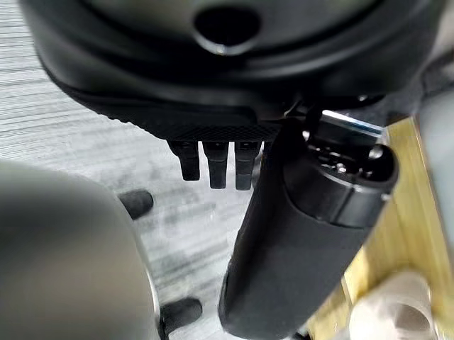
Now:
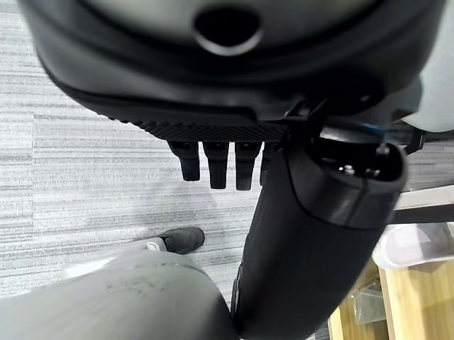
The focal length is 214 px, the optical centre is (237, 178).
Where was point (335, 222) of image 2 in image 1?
on the gripper
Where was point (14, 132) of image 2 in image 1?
out of view
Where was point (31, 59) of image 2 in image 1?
out of view
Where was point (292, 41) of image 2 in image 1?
on the gripper
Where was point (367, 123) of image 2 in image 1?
moved
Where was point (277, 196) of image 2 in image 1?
on the gripper
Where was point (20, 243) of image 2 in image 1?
out of view
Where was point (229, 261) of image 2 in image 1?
[177, 217]
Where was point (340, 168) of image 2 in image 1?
on the gripper
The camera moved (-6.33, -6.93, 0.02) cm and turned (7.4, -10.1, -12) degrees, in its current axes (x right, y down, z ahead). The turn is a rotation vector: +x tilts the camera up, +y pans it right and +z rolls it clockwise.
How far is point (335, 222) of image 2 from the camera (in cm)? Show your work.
In image 1: it moves with the camera, so can't triangulate
Depth by eye ~ 5.4 cm
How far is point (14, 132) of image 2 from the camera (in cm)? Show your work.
In image 1: out of view, so can't triangulate
Depth by eye ~ 50.5 cm
